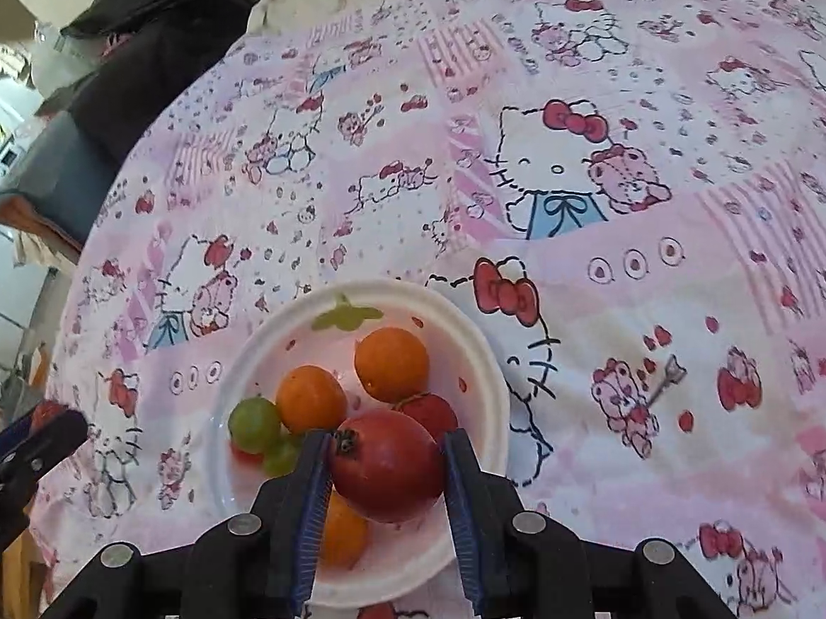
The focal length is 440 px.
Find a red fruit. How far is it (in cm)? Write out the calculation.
Pixel: (386, 466)
Opposite edges: (335, 486), (436, 446)
Size in pixels = sqrt((436 - 335)**2 + (486 - 446)**2) = 109 px
Real size ~ 2.8 cm
Distance = focal length * real size / size in pixels = 440 * 2.8 / 109 = 11.3 cm
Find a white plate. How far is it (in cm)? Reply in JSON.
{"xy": [405, 555], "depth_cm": 20.7}
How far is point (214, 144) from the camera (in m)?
0.480
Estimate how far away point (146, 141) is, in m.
0.474
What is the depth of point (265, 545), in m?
0.073
